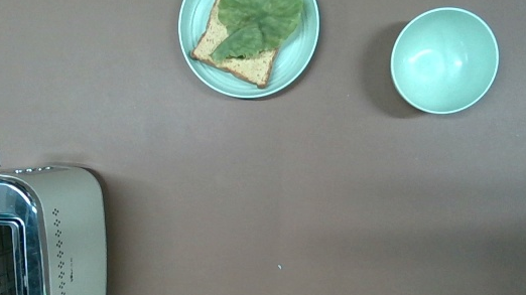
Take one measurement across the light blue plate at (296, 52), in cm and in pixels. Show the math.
True size ≈ 19.9 cm
Edges: (178, 25), (318, 25)
Size in pixels = 318 - 178 = 140 px
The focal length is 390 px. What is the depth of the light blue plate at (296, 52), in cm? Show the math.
Depth = focal length * true size / size in pixels = 390 * 19.9 / 140 = 55.4 cm
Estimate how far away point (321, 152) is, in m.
0.58
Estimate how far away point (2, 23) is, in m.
0.60
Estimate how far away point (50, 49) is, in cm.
59.4
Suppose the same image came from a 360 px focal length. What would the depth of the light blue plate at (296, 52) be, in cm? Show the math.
Depth = focal length * true size / size in pixels = 360 * 19.9 / 140 = 51.2 cm
